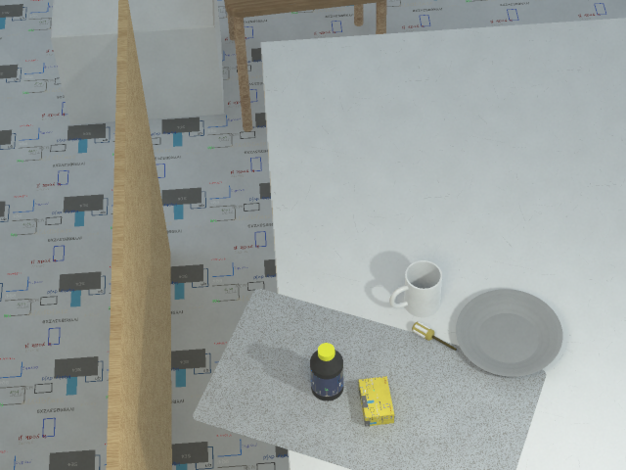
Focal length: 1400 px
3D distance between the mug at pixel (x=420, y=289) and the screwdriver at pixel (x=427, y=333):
0.09 m.
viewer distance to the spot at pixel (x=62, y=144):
3.97 m.
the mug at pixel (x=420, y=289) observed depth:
2.59 m.
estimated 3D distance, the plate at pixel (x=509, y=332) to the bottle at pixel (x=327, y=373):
0.38 m.
